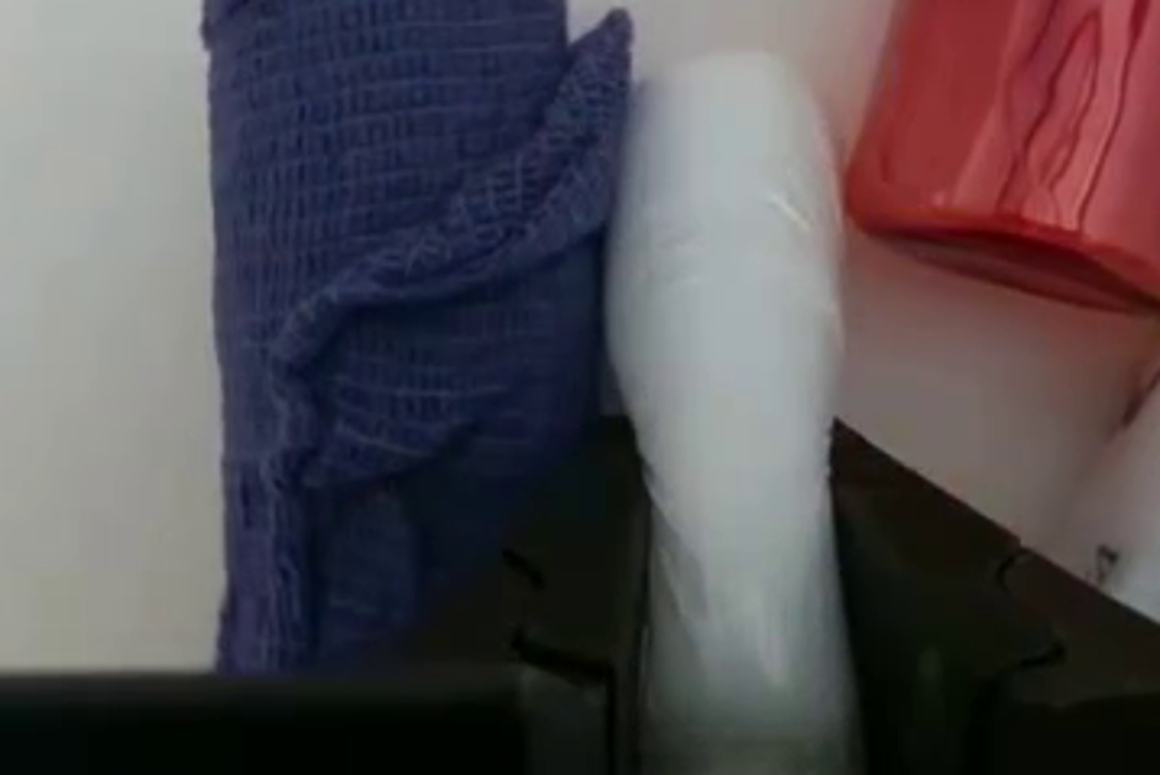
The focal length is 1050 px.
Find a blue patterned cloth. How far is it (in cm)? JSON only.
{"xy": [416, 111], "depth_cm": 9.6}
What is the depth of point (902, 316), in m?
0.133
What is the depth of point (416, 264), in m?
0.093
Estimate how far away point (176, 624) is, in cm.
13.6
